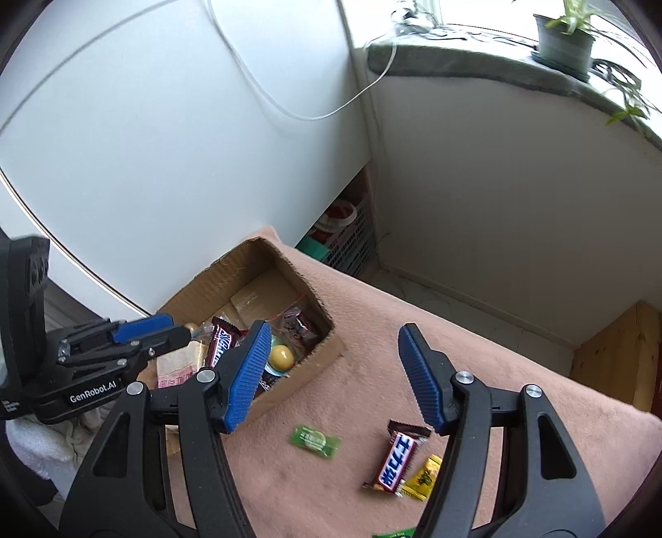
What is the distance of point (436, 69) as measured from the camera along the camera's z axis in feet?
1.191

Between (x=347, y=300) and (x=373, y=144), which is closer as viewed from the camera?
(x=347, y=300)

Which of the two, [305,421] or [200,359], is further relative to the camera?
[200,359]

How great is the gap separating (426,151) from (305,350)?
54.2cm

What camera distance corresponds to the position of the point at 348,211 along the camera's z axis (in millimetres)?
753

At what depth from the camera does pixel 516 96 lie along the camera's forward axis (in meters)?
0.302

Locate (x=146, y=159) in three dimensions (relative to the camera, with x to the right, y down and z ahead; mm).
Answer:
(-227, -129, 230)

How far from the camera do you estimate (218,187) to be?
0.342 m

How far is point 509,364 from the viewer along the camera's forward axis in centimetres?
21.4

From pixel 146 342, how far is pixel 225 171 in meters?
0.279

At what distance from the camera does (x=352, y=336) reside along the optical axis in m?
0.278

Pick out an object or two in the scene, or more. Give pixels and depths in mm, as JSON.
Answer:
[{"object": "yellow ball", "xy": [281, 355], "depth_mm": 249}, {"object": "yellow packet", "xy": [423, 475], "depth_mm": 170}, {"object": "white appliance wall", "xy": [165, 145], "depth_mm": 244}, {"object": "cardboard box", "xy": [318, 364], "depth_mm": 239}, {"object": "pink blanket", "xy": [516, 385], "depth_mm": 197}, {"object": "green candy", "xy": [315, 440], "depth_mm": 214}]

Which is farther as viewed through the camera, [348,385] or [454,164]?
[454,164]

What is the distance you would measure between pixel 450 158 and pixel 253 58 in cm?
47.7

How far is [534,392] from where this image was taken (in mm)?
57

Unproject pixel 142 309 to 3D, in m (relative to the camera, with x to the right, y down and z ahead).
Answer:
(-0.270, 0.064, 0.285)

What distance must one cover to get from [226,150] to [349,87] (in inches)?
13.84

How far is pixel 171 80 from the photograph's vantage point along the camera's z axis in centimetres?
20.5
